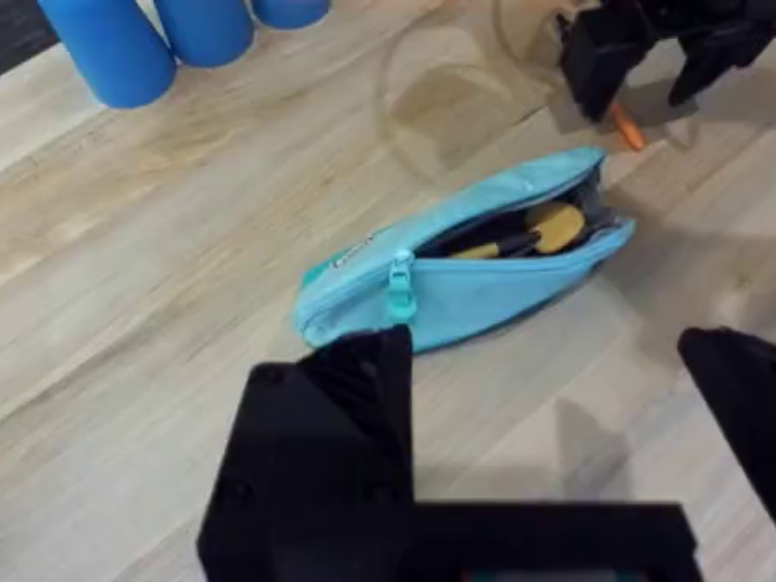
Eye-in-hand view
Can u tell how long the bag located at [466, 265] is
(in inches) 9.1 inches
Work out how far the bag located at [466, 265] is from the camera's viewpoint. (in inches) 14.4 inches
